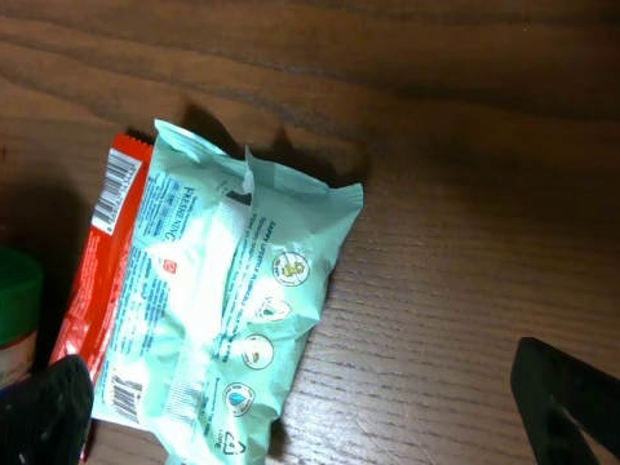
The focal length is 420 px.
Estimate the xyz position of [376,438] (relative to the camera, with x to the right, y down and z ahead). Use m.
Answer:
(0.026, 0.081, 0.165)

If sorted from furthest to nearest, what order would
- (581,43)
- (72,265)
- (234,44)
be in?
(72,265) → (234,44) → (581,43)

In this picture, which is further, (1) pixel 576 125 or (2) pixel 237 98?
(2) pixel 237 98

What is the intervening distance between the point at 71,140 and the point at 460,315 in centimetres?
17.7

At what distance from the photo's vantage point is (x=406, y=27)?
14.9cm

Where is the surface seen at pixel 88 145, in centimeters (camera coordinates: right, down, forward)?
(-9.7, -3.8, 17.8)

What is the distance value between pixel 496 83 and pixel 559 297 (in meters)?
0.08

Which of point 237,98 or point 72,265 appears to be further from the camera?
point 72,265

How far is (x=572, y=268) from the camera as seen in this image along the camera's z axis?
146mm

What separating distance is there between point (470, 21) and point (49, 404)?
163mm

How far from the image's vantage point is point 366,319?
0.16 meters

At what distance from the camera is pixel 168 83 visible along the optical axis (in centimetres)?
16.8

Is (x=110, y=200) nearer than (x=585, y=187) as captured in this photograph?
No

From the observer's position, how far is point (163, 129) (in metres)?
0.15

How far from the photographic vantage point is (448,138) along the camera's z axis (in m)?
0.15

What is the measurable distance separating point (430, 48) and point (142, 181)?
0.12 m

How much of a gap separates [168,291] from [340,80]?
9.9cm

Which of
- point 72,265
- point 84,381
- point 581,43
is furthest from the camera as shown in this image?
point 72,265

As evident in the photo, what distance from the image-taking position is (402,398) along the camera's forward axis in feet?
0.53

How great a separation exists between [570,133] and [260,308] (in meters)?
0.12

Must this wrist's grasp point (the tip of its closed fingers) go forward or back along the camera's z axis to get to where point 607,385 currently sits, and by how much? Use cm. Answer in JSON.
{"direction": "back", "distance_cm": 2.2}

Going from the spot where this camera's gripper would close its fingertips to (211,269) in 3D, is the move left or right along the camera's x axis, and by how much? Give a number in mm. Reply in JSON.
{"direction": "left", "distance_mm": 30}

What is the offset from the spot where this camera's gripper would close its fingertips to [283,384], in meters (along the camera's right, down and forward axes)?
(-0.005, 0.022, 0.062)

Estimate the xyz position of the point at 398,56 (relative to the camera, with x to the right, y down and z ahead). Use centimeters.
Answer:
(3.1, -6.3, 15.0)

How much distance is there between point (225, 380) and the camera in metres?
0.15

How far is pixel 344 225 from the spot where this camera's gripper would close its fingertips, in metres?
0.06

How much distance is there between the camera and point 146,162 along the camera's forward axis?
0.17m
